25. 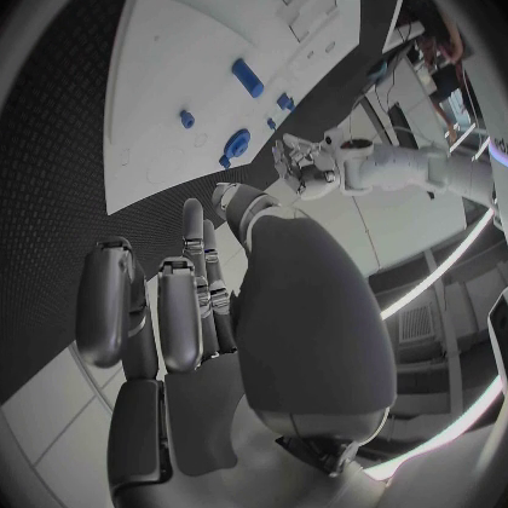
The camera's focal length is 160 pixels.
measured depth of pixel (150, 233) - 36cm
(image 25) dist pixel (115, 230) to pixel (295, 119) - 51cm
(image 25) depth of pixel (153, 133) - 15cm
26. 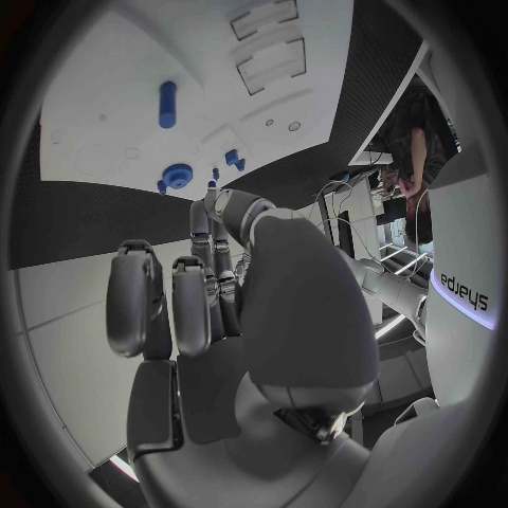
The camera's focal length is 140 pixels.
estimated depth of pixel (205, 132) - 18cm
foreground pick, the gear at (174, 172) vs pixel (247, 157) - the gear at (174, 172)
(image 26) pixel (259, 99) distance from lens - 14cm
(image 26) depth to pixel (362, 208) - 108cm
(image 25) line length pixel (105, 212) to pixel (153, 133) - 12cm
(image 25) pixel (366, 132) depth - 106cm
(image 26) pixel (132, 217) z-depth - 35cm
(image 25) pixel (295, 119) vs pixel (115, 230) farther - pixel (295, 119)
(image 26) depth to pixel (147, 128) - 13cm
